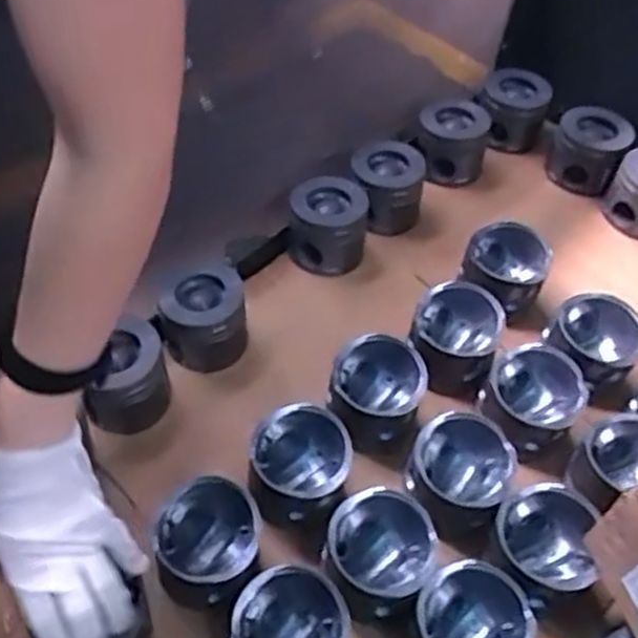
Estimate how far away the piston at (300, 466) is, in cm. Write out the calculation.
Edge pixels: (303, 402), (304, 531)
Physical span ≈ 11.4 cm
Apparent span = √((304 - 303)² + (531 - 402)²) = 129 px
Focal length ≈ 800 px
Depth = focal length · physical span / apparent span = 800 · 11.4 / 129 = 70.7 cm
